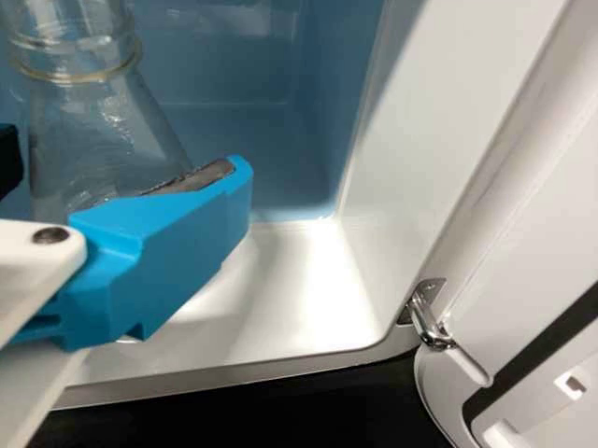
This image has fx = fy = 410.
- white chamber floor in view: Yes.
